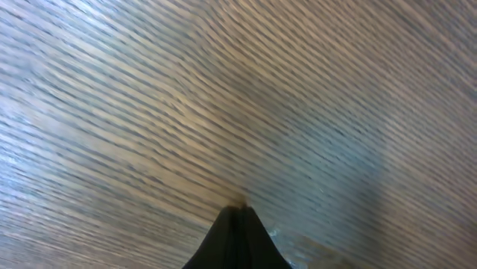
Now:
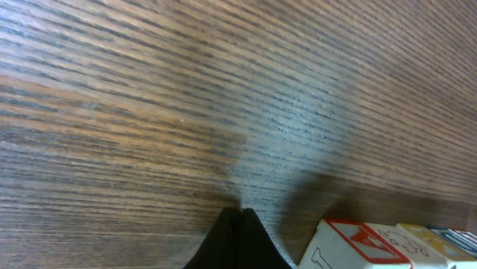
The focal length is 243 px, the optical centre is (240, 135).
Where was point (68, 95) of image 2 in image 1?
[331, 251]
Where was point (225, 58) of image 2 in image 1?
[416, 242]
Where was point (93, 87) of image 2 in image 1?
[344, 249]
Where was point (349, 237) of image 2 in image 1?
out of view
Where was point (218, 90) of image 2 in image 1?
[404, 258]
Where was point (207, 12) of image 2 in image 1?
[417, 217]
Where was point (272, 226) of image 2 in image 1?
out of view
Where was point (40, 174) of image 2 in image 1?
out of view
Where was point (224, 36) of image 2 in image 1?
[420, 230]
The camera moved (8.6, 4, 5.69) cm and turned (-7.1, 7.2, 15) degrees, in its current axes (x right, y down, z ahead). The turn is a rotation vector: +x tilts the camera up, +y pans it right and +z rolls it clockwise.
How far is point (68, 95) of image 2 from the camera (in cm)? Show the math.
Match in image 1: (331, 251)
Lens distortion: small
With the camera's turn undone = (331, 251) rotated by (7.1, -7.2, -15) degrees = (315, 191)
Parallax in x = 315 − 68 = 247 px
Pixels from centre = 315 − 240 = 75 px
Depth = (focal length × move right − pixels from centre × move ahead) / parallax = (243 × 8.6 − 75 × 5.69) / 247 = (2089.8 − 426.75) / 247 = 1663.05 / 247 = 6.7 cm
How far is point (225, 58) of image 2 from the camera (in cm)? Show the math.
Match in image 1: (416, 242)
Lens distortion: small
With the camera's turn undone = (416, 242) rotated by (7.1, -7.2, -15) degrees = (384, 162)
Parallax in x = 384 − 225 = 159 px
Pixels from centre = 384 − 240 = 144 px
Depth = (focal length × move right − pixels from centre × move ahead) / parallax = (243 × 8.6 − 144 × 5.69) / 159 = (2089.8 − 819.36) / 159 = 1270.44 / 159 = 8.0 cm
